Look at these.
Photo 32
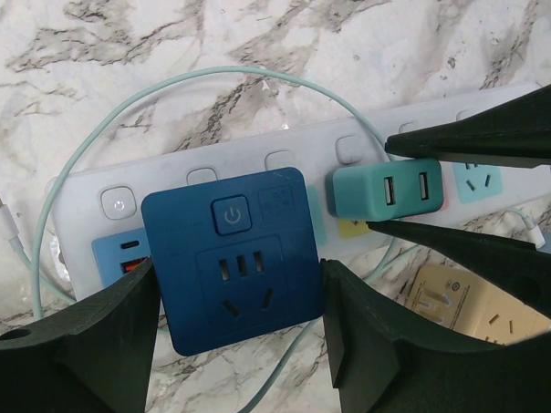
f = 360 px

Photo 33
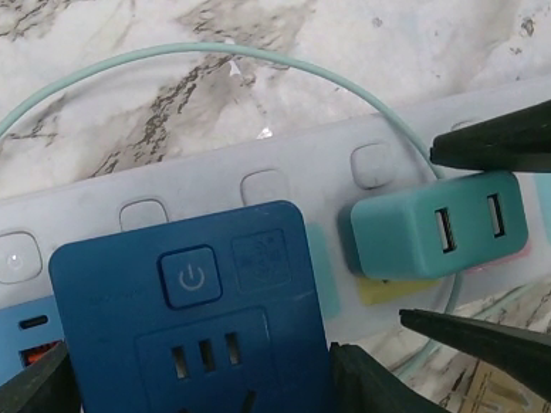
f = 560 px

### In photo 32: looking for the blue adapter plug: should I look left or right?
right

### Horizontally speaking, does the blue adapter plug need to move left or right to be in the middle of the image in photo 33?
left

